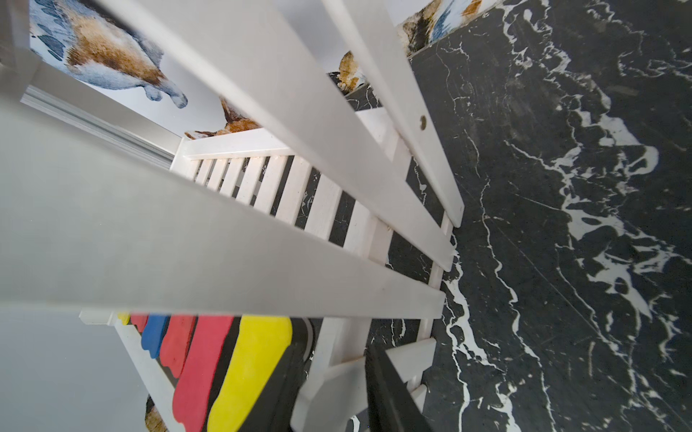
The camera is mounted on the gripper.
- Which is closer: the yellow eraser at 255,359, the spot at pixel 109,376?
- the yellow eraser at 255,359
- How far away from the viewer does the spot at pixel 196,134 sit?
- 480 mm
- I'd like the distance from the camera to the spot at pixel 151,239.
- 45 mm
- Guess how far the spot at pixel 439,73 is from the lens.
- 288 mm
